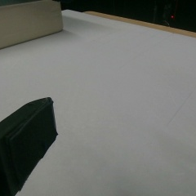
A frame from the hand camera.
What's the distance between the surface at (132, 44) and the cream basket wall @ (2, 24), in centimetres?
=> about 24.9 cm
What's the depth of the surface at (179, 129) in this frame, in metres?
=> about 0.179 m
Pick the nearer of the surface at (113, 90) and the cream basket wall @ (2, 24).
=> the surface at (113, 90)
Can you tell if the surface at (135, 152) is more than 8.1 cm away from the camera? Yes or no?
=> yes
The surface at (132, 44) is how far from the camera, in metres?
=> about 0.363 m
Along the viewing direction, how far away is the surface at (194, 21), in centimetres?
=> about 148.6 cm
